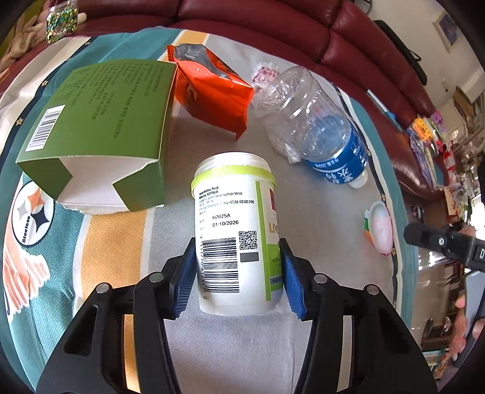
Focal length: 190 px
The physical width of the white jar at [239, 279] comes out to 1.7 in.
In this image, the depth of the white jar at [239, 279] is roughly 3.2 in.
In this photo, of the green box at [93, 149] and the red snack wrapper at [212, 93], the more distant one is the red snack wrapper.
